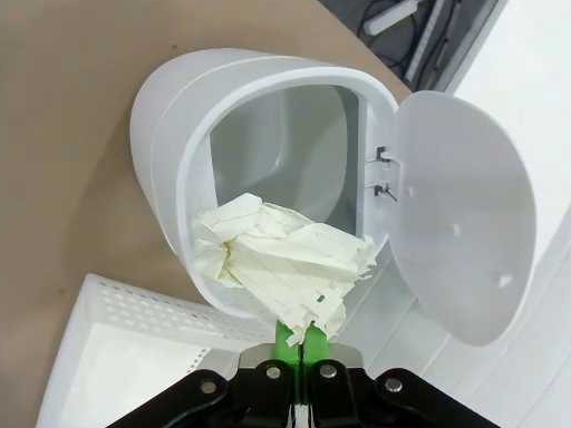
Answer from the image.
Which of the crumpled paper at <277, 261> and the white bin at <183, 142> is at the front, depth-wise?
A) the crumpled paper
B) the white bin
A
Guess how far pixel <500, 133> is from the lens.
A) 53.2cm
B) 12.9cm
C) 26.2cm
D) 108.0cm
B
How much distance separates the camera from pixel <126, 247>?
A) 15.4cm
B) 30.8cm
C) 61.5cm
B
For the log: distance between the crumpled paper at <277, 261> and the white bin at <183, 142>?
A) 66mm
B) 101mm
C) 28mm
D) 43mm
A
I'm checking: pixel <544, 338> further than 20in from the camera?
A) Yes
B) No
A
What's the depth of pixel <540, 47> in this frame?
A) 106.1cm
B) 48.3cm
B
